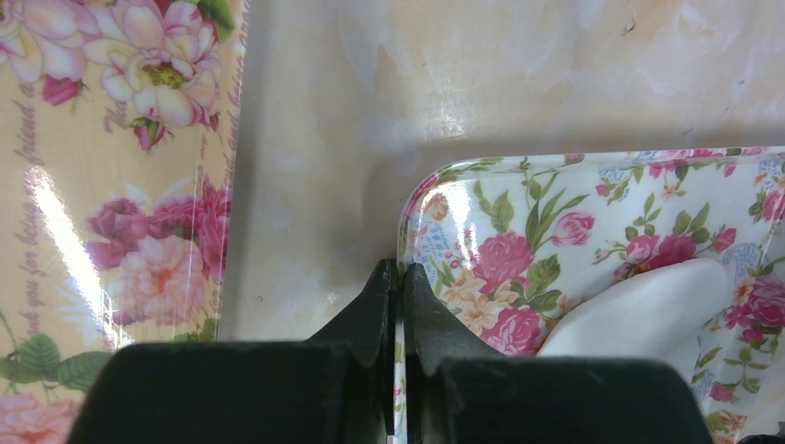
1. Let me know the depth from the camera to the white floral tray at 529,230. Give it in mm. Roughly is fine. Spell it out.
One hundred sixty-one millimetres.
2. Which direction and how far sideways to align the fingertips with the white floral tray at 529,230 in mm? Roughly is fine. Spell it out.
Fifty-two millimetres to the right.
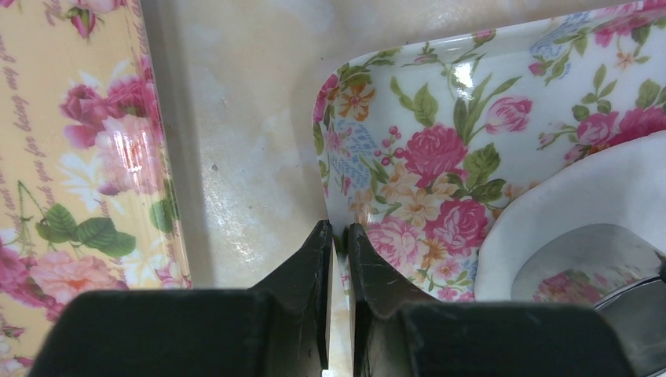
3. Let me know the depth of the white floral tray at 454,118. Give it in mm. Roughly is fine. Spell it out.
One hundred thirty-eight millimetres.
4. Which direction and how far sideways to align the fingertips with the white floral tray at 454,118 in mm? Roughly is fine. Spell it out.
Forty-seven millimetres to the right.
